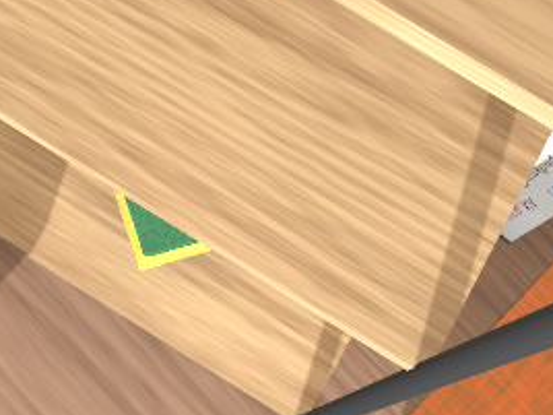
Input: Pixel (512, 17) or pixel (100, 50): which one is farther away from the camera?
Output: Pixel (100, 50).
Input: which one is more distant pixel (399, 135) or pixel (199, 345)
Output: Pixel (199, 345).
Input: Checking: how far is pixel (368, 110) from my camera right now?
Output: Approx. 45.9 centimetres.
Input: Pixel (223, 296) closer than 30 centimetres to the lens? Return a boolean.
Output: False
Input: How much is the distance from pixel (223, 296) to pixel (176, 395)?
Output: Approx. 6.5 centimetres.
